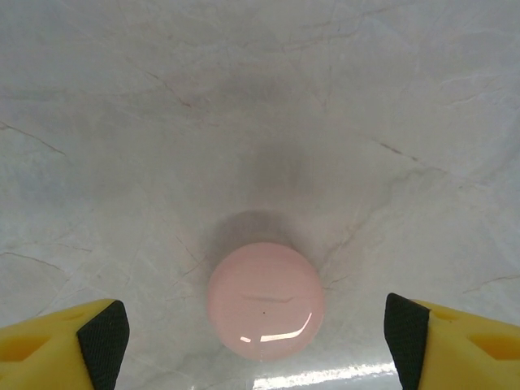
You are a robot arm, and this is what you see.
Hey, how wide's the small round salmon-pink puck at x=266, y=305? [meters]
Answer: 0.048 meters.
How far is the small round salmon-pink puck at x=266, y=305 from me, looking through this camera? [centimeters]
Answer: 12.7 centimeters.
